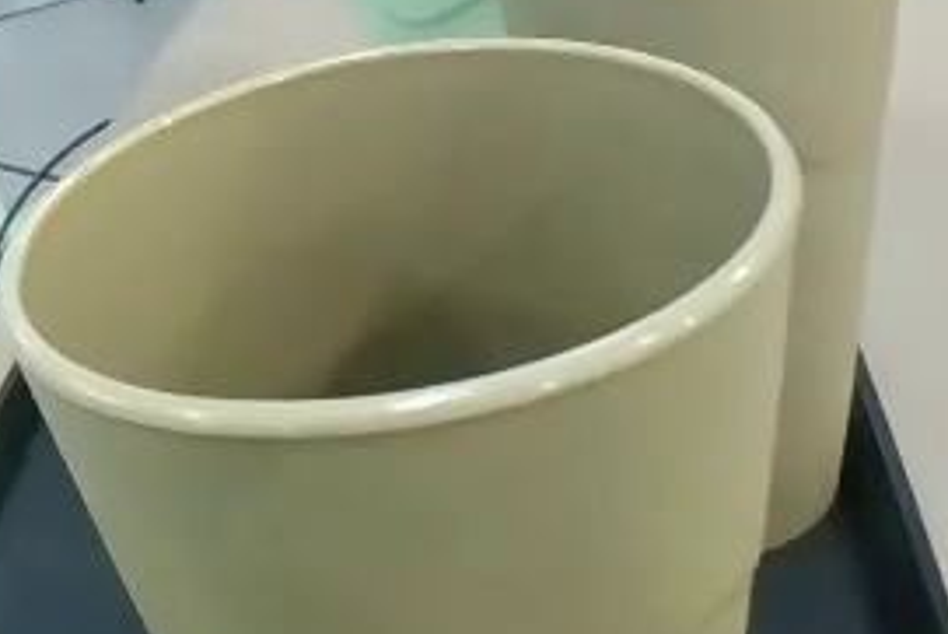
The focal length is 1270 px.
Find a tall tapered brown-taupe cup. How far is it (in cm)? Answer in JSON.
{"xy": [400, 345], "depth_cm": 18.2}
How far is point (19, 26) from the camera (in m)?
3.89
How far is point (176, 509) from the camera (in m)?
0.11
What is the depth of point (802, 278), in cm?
25.0
